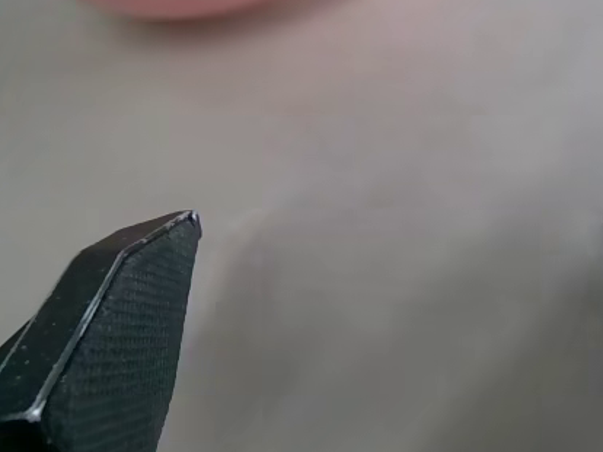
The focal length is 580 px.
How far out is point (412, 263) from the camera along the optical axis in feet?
0.355

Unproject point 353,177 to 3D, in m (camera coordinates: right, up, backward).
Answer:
(0.011, 0.011, -0.123)

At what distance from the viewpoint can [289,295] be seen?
110mm

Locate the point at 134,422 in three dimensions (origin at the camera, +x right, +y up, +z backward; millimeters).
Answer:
(-21, -25, -76)

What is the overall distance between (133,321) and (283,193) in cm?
5.5

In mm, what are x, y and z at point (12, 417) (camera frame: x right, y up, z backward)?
(-28, -18, -58)

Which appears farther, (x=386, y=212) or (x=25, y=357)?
(x=386, y=212)

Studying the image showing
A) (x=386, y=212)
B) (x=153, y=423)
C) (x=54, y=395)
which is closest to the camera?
(x=54, y=395)

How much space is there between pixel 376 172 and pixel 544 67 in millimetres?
45

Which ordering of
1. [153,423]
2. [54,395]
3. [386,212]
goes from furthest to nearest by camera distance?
[386,212] > [153,423] > [54,395]

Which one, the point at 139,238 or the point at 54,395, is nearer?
the point at 54,395

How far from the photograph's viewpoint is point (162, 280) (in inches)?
3.43

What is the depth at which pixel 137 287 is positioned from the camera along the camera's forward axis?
0.078 metres

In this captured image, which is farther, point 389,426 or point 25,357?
point 389,426

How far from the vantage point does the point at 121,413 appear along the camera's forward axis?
73 millimetres

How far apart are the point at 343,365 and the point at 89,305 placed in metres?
0.047

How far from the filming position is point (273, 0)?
0.158 metres

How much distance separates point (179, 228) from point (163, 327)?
16mm

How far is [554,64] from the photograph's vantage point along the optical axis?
0.396 ft

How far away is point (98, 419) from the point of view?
0.068 metres

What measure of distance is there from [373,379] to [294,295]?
0.073ft

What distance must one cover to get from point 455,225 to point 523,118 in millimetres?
29

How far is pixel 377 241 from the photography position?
113 millimetres
